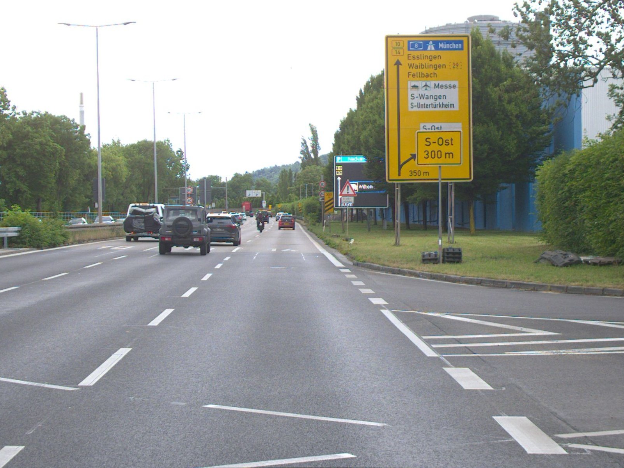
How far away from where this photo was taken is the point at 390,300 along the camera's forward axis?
75.7 ft

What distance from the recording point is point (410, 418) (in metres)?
10.1

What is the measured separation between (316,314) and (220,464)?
1131cm

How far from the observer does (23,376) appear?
39.9 feet

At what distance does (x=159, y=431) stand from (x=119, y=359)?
4.21 metres

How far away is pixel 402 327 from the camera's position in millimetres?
17661

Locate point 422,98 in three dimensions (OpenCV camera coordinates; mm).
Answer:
(4145, -5040, 50269)

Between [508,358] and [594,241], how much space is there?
23.8 metres

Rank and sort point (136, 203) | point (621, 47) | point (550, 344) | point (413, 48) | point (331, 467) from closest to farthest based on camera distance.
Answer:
point (331, 467), point (550, 344), point (621, 47), point (413, 48), point (136, 203)

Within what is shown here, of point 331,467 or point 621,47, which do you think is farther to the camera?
point 621,47

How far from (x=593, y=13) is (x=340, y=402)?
31733 mm

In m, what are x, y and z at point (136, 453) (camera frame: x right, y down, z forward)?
(-1.13, 1.41, 8.60)

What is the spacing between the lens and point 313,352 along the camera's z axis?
47.7ft

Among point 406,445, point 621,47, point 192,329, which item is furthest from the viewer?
point 621,47

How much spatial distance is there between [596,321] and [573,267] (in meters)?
11.8

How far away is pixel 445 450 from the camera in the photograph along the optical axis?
887cm

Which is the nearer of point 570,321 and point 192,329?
point 192,329

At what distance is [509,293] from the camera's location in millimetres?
25536

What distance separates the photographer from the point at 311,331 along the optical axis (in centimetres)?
1705

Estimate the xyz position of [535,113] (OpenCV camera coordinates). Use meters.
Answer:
(11.77, -6.30, 70.40)

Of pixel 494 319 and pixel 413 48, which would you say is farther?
pixel 413 48

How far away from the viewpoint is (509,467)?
839 centimetres

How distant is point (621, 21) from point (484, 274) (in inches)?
480
